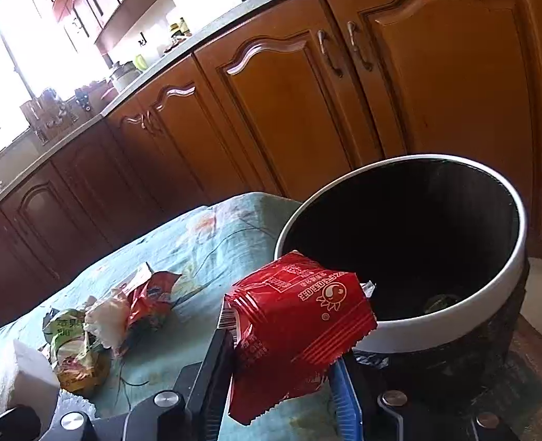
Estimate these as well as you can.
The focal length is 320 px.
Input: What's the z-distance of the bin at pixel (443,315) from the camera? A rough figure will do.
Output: About 146 millimeters
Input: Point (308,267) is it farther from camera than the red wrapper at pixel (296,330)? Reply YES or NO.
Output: YES
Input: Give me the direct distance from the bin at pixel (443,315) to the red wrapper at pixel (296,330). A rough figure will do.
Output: About 93 millimeters
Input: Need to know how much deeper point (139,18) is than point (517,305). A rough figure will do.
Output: About 1389 millimeters
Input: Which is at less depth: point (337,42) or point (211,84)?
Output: Point (337,42)
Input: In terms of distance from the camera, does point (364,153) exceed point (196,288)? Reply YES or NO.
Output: YES
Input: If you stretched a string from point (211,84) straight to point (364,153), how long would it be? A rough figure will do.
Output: About 486 millimeters
